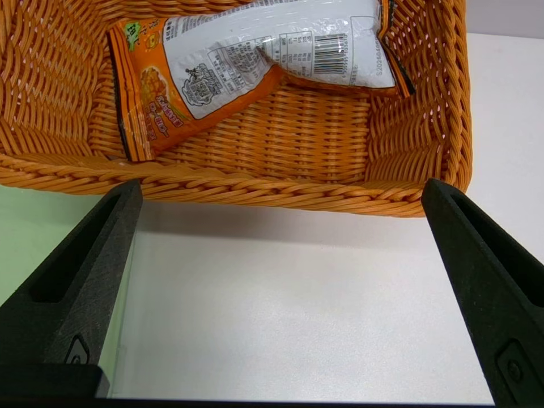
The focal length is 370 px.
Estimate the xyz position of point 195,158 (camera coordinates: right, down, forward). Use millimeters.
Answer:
(-60, -35, 282)

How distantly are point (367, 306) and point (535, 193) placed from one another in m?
0.17

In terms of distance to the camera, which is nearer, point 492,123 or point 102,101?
point 102,101

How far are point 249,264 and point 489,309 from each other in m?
0.21

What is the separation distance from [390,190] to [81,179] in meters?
0.17

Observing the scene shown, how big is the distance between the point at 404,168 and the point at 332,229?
0.07m

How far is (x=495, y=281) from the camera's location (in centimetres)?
8.2

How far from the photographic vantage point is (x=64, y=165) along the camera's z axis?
0.649 ft

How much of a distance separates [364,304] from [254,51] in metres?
0.20

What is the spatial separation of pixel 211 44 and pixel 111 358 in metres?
0.23

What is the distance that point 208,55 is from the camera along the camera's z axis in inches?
9.01

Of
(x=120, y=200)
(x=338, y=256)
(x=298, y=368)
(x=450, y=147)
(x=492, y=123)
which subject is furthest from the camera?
(x=492, y=123)

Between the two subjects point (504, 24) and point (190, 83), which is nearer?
point (190, 83)

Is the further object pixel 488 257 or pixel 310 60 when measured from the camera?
pixel 310 60

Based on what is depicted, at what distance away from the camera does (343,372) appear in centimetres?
26.8

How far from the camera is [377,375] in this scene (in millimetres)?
270

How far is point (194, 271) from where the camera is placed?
10.88 inches

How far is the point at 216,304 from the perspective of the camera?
0.27m

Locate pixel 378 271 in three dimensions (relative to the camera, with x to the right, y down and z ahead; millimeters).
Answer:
(82, 52, 290)

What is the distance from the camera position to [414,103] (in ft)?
0.85

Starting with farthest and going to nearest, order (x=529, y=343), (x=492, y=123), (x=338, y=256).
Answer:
(x=492, y=123) → (x=338, y=256) → (x=529, y=343)

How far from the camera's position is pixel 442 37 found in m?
0.25

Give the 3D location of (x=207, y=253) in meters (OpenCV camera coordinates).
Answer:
(-0.050, 0.038, 0.281)
